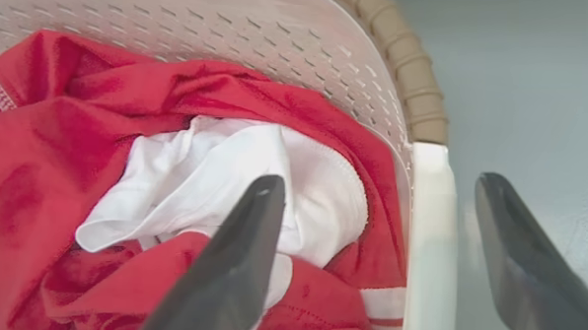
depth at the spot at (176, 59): 24.2 cm
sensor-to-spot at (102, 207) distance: 20.9 cm
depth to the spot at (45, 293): 21.4 cm
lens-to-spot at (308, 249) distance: 18.6 cm
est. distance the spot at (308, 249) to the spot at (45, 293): 10.8 cm
